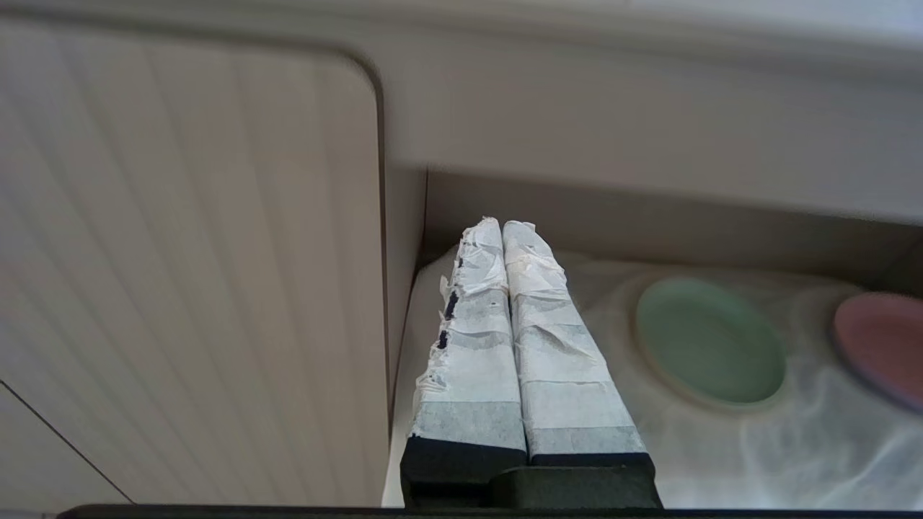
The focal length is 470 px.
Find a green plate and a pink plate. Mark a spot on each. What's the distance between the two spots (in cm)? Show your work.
Green plate: pixel (712, 348), depth ≈ 61.8 cm
Pink plate: pixel (880, 318), depth ≈ 66.3 cm
Gap in the image plane ≈ 26.5 cm
Depth gap = 66.3 - 61.8 = 4.5 cm
Distance = √(gap in the image plane² + depth gap²) = √(26.5² + 4.5²) = 26.9 cm
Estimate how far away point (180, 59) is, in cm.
22.7
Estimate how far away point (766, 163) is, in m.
0.266
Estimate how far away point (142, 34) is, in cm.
22.0
